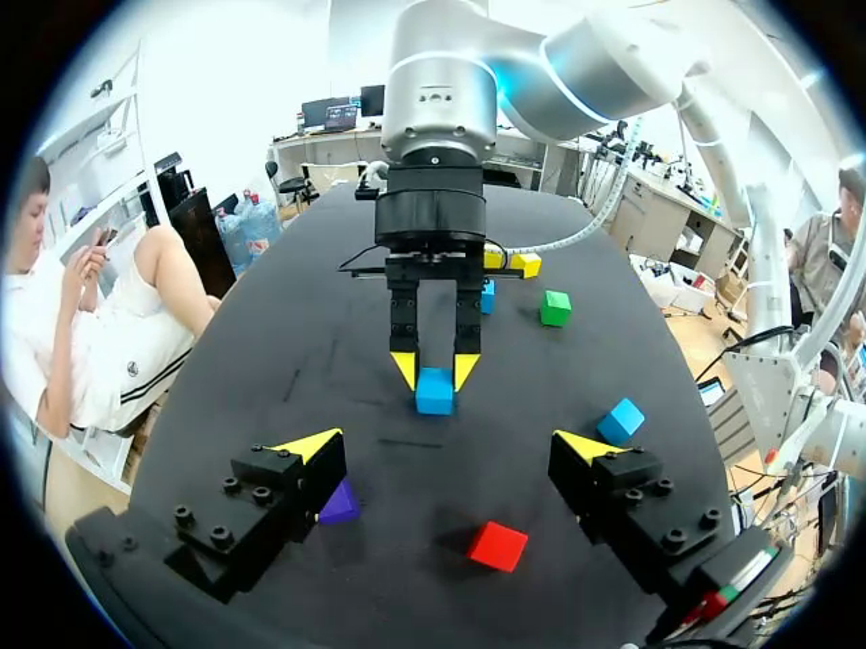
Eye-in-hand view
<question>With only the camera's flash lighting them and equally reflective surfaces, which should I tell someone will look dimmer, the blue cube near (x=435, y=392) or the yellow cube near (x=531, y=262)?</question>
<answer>the yellow cube</answer>
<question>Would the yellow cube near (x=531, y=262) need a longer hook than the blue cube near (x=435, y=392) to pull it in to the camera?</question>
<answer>yes</answer>
